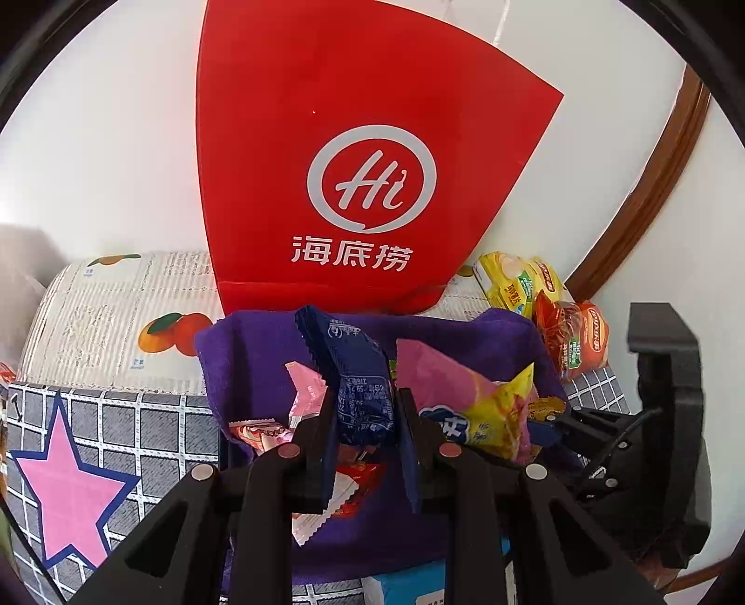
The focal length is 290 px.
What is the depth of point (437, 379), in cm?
15.4
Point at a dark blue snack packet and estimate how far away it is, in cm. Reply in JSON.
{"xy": [353, 364], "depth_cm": 10.0}
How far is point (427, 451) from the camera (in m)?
0.079
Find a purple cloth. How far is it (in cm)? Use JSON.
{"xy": [244, 352], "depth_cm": 21.8}
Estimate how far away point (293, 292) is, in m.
0.245
